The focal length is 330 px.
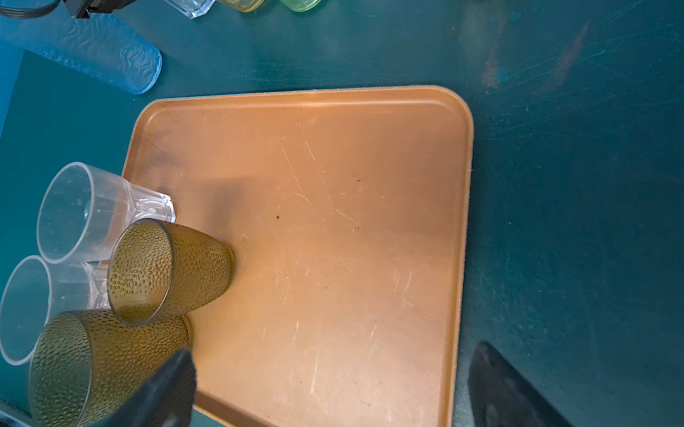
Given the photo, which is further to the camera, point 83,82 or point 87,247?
point 83,82

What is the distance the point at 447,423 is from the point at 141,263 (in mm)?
248

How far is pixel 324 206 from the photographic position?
0.28 meters

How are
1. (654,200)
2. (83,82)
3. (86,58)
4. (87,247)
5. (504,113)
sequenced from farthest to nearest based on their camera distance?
(83,82), (86,58), (87,247), (504,113), (654,200)

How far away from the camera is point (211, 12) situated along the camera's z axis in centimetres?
38.0

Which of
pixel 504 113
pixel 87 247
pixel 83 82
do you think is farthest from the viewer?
pixel 83 82

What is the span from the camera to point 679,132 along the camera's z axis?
20.4 cm

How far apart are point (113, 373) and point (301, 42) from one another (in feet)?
1.01

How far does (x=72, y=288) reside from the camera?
0.28 m

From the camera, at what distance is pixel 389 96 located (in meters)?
0.27

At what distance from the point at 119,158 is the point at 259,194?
237 mm

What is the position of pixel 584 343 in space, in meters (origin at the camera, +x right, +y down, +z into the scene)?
(0.141, 0.070, 0.211)

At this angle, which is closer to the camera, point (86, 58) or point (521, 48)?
point (521, 48)

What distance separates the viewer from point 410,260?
25.0 cm

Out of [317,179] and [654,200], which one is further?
[317,179]

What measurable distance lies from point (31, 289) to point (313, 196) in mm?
277

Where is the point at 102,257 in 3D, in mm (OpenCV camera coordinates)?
(-216, 36, 291)

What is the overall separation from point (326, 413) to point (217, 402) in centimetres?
10.2

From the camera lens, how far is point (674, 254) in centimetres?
20.0

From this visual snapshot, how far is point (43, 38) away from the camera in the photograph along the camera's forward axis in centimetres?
29.0

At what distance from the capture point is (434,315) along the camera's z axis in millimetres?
240

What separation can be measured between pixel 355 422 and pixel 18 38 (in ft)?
1.42

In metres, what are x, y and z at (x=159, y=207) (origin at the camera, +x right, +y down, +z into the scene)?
(-0.190, -0.007, 0.333)
